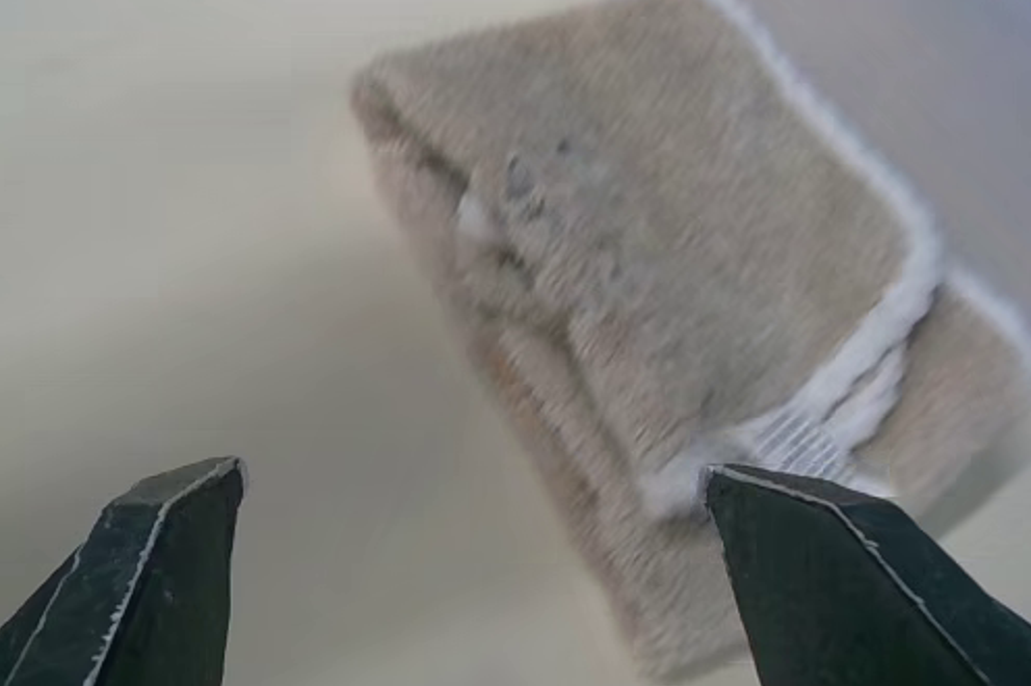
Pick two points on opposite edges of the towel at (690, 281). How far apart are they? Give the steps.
True span ≈ 11.6 cm
Endpoints: (493, 390), (893, 171)
Apparent span = √((893 - 493)² + (390 - 171)²) = 456 px
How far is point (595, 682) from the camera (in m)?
0.17
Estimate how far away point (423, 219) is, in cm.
21.1
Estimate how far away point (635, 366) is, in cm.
17.9
